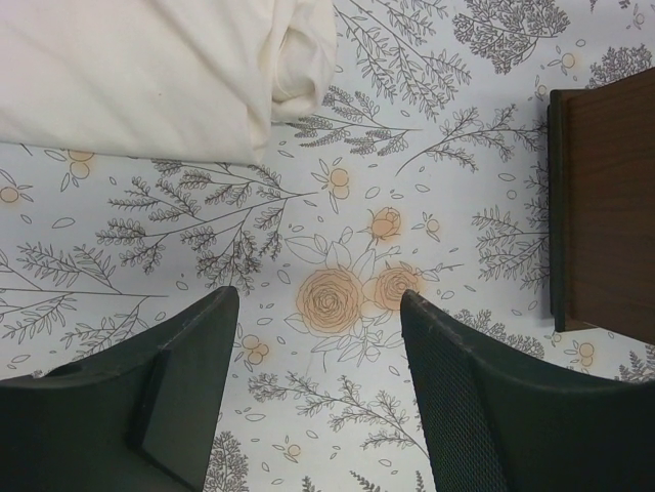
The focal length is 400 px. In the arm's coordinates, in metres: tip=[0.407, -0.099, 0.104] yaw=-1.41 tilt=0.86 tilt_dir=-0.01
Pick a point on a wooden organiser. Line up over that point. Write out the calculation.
Wooden organiser: pixel (601, 128)
Spot straight below the gripper: (290, 276)
Offset right in the image ~ 0.160 m
Offset up in the image ~ 0.081 m
Image right, in the arm's axes = (cos(yaw), sin(yaw)) = (cos(-1.41), sin(-1.41)) = (0.160, -0.987)
Image up, in the arm's axes = (-sin(yaw), cos(yaw)) = (0.987, 0.160)
Move = offset right * image right + offset up * image up = 0.160 * (0.160, -0.987) + 0.081 * (0.987, 0.160) = (0.106, -0.145) m
Goal = tip + move = (0.407, -0.099) + (0.106, -0.145) = (0.513, -0.244) m
Distance to move = sqrt(0.106**2 + (-0.145)**2) = 0.180 m
Lined up before moving (within 0.02 m)? 0.180 >= 0.02, so no
